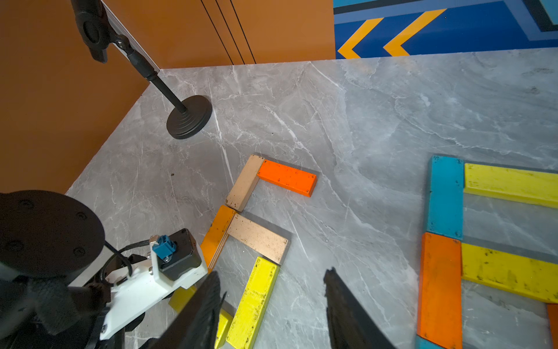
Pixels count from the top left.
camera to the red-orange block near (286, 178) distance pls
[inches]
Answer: ~11.4 in.
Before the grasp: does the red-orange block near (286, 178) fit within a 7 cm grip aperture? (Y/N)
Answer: Y.
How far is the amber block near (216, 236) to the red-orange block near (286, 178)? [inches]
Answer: ~5.1 in.
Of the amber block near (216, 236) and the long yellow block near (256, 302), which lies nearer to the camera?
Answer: The long yellow block.
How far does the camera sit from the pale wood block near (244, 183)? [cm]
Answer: ~31.0 cm.
